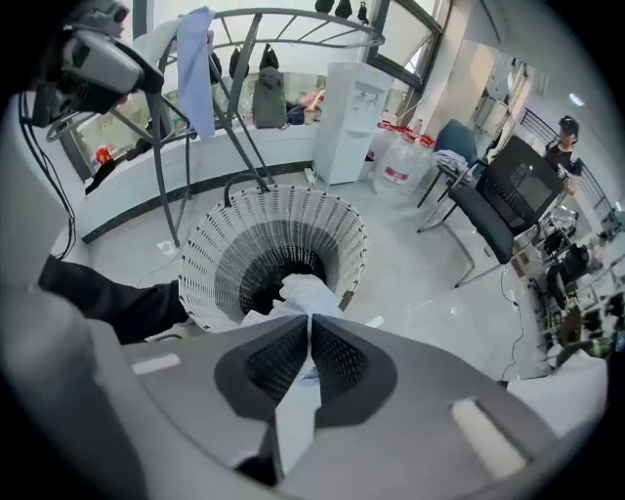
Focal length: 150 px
1. distance camera the spot at pixel (253,256)
A rough figure will do.
Roughly 0.56 m.
2. Which of the spot at pixel (439,232) or the spot at pixel (364,256) is the shorter distance from the camera?
The spot at pixel (364,256).
3. What's the z-distance of the spot at pixel (260,289) from the camera? A rough figure will do.
Roughly 0.58 m.
4. farther from camera: the spot at pixel (254,261) than the spot at pixel (302,165)?
No.
